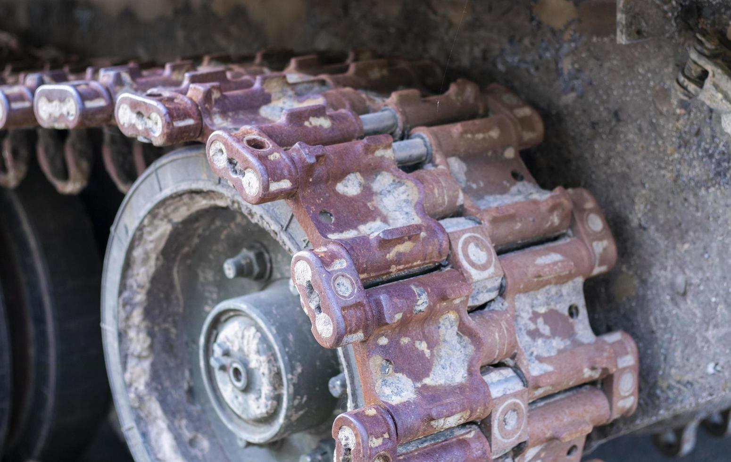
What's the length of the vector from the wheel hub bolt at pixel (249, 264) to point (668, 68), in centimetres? 55.7 centimetres
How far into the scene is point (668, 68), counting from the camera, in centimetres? 145.1 centimetres
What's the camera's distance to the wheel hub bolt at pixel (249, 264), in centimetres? 162.8 centimetres
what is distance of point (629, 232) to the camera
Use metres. 1.544 metres
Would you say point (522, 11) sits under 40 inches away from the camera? no
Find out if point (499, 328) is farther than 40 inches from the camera yes
